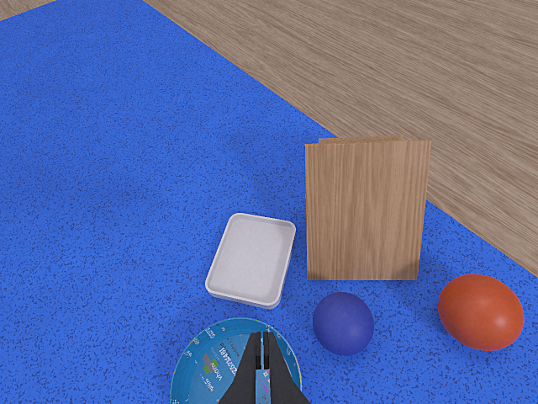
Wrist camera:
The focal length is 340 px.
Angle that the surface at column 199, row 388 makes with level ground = 0 degrees
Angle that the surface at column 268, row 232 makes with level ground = 0 degrees
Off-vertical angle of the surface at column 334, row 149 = 36 degrees
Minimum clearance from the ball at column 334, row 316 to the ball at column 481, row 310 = 0.06 metres
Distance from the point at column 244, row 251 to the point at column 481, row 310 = 0.24 metres
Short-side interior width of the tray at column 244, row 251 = 0.08 metres
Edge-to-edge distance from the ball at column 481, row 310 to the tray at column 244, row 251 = 0.15 metres
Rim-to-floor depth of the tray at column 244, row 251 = 0.01 metres
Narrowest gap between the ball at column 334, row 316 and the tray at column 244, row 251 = 0.04 metres
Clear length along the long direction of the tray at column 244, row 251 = 0.10 metres
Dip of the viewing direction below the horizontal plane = 54 degrees
